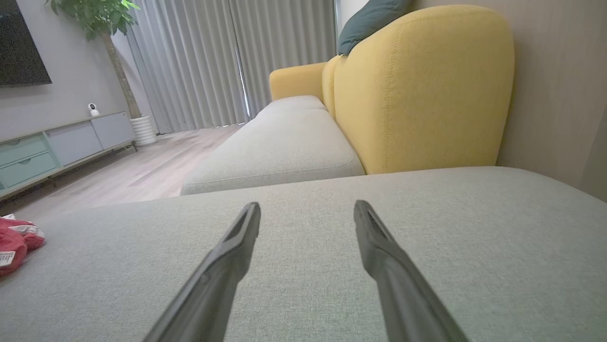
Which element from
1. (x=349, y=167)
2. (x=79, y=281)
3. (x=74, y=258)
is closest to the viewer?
(x=79, y=281)

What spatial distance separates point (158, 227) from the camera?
37.0 centimetres

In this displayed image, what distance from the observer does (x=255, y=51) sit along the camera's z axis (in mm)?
3353

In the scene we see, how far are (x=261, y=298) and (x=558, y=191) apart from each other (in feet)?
1.484

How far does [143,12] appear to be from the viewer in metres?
3.131

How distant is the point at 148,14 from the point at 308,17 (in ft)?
7.332

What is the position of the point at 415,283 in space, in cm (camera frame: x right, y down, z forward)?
(3.2, 2.6, 6.5)

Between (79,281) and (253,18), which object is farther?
(253,18)

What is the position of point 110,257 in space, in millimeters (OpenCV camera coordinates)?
(-268, 92, 316)

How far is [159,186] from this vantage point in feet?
5.402

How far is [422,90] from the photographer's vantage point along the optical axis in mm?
499

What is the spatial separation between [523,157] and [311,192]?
19.62 inches

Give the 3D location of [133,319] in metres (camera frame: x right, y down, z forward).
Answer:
(-0.167, 0.127, 0.223)

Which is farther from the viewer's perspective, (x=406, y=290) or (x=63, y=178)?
(x=63, y=178)

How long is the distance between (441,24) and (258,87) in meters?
3.477

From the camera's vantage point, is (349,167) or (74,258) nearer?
(74,258)

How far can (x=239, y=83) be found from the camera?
352.9 cm

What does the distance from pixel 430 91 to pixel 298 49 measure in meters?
3.390

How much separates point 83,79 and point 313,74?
259.9 cm

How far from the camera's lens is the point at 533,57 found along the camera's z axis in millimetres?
453

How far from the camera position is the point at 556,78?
0.413m

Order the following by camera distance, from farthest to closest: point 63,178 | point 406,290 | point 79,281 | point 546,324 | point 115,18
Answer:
point 115,18, point 63,178, point 79,281, point 546,324, point 406,290

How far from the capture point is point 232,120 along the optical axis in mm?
3769
